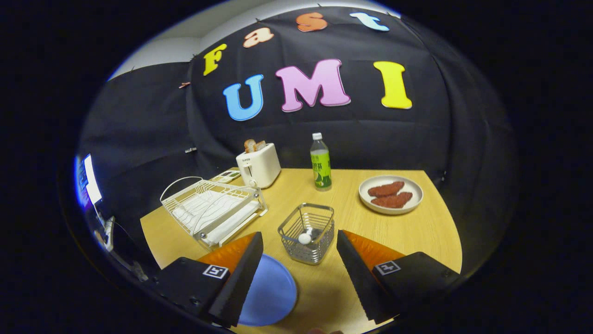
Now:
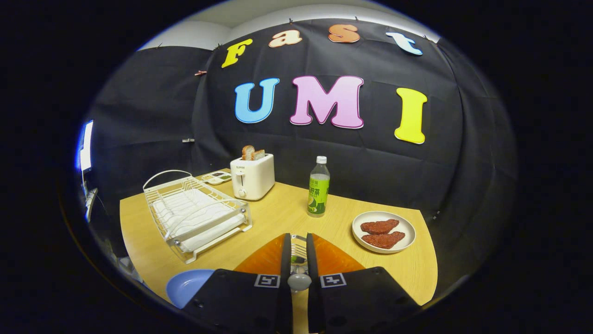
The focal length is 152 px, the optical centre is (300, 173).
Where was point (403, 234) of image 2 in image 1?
[410, 194]
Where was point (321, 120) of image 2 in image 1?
[311, 103]
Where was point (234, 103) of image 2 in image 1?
[226, 105]
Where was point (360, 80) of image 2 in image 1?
[338, 62]
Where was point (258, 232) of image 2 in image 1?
[274, 213]
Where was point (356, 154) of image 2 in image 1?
[350, 129]
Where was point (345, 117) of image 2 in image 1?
[332, 96]
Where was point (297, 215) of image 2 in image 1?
[306, 192]
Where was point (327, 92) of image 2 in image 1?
[310, 77]
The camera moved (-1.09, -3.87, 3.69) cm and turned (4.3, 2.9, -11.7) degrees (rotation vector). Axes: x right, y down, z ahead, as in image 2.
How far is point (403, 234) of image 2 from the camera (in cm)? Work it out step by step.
In image 1: (410, 194)
Lens distortion: too large to triangulate
Depth by eye ~ 30.6 cm
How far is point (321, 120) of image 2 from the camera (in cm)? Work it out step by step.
In image 1: (311, 103)
Lens distortion: too large to triangulate
Depth by eye ~ 63.8 cm
